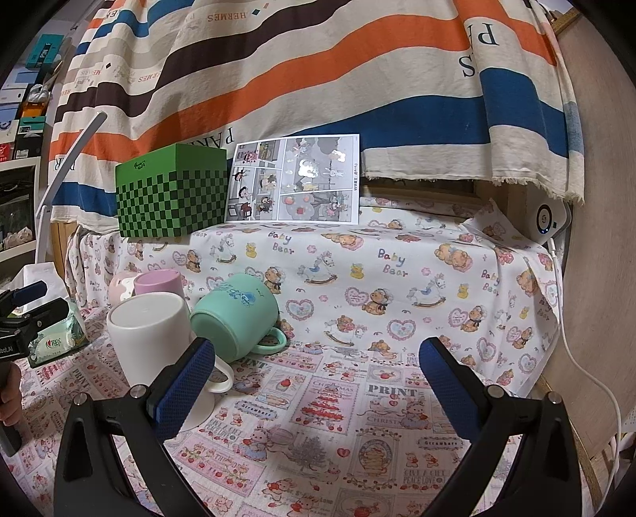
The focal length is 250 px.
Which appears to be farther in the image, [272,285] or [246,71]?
[246,71]

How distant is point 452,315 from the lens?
0.856 feet

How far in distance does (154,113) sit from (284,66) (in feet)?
0.831

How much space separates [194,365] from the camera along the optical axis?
0.080 m

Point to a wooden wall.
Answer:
(596,278)

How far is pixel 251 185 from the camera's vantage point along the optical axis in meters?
0.389

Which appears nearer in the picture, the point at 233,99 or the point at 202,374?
the point at 202,374

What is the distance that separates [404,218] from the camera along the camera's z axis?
35.0 centimetres

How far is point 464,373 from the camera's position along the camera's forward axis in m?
0.072

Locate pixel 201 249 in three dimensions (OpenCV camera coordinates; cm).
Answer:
(-16.5, -2.5, 31.7)

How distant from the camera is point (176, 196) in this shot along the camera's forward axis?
280mm

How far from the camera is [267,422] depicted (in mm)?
188

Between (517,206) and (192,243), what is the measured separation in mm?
510

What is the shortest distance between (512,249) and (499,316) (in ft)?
0.274

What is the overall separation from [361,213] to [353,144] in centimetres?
11.9

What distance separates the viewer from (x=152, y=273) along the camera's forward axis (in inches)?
10.20

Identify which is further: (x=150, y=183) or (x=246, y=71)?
(x=246, y=71)

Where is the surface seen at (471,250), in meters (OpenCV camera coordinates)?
(0.176, -0.020, 0.240)
